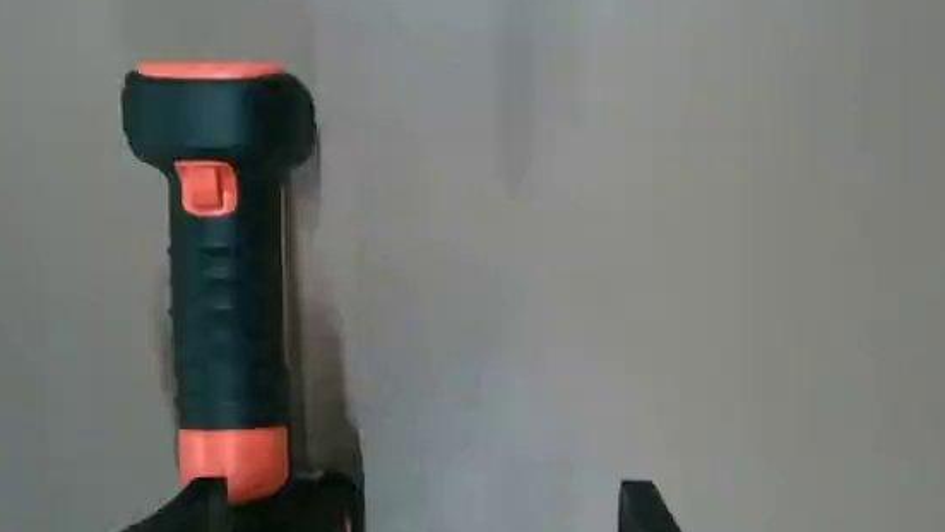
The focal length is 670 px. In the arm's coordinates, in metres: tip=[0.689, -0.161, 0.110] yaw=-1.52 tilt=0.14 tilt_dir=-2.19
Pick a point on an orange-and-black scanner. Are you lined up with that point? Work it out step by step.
Orange-and-black scanner: at (226, 129)
Going straight down, the gripper lands at: (417, 350)
Gap right in the image: about -0.049 m
Gap up in the image: about 0.083 m
Image right, in the arm's axes = (cos(yaw), sin(yaw)) = (cos(-1.52), sin(-1.52)) = (0.051, -0.999)
Image up, in the arm's axes = (-sin(yaw), cos(yaw)) = (0.999, 0.051)
Move = gap right * image right + gap up * image up = -0.049 * (0.051, -0.999) + 0.083 * (0.999, 0.051) = (0.080, 0.053) m
Goal = tip + move = (0.689, -0.161) + (0.080, 0.053) = (0.769, -0.108) m
Length of the move = sqrt(0.080^2 + 0.053^2) = 0.096 m
Lined up (within 0.02 m)? 0.096 >= 0.02, so no
